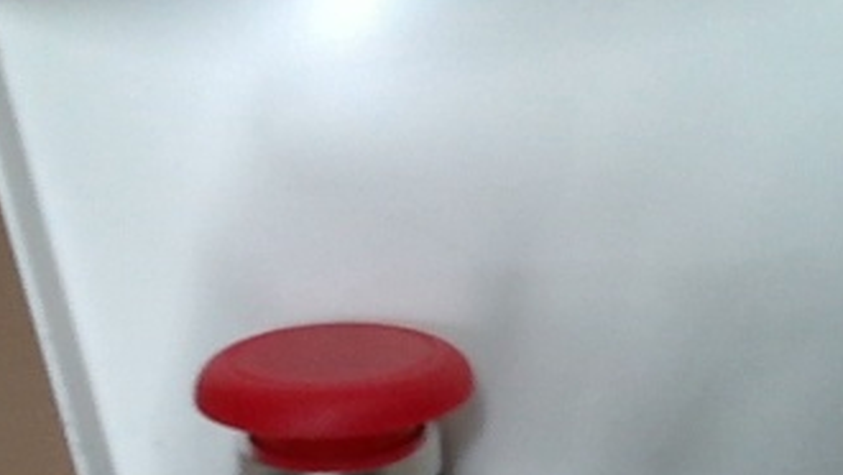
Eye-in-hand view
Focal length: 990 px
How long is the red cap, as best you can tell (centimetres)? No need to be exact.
Maybe 5 centimetres.

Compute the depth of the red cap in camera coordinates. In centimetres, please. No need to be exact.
18 centimetres or so.

